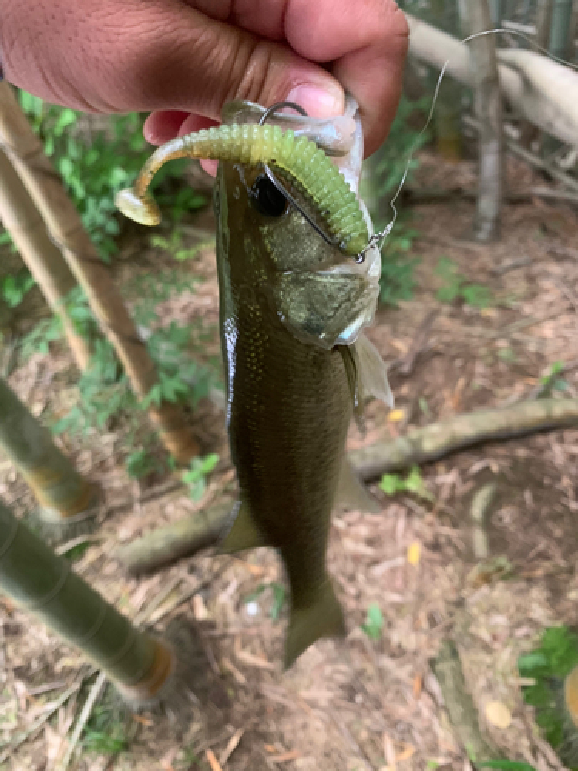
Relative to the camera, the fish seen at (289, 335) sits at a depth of 242 mm.
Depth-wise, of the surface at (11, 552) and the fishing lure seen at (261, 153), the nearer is the fishing lure seen at (261, 153).
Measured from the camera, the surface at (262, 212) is 220 mm away.
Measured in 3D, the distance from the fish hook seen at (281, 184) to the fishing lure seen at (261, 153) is 13 mm.
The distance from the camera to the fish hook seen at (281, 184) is 209 mm.
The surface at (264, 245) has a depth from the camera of 226 mm.
